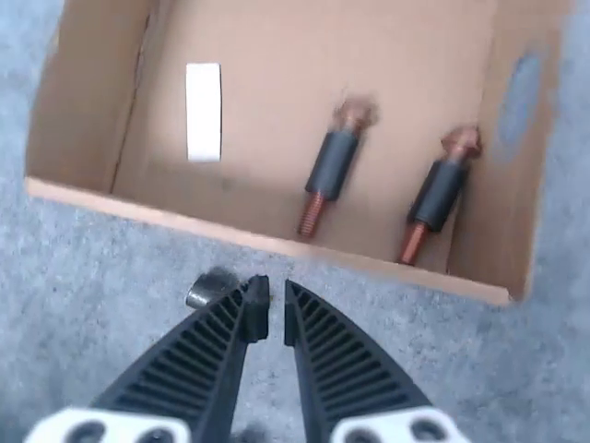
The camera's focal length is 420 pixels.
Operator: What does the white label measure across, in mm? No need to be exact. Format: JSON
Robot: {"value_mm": 19}
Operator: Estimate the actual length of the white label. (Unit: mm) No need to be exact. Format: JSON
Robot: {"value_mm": 53}
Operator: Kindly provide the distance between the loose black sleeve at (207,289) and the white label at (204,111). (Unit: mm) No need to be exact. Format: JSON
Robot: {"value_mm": 94}
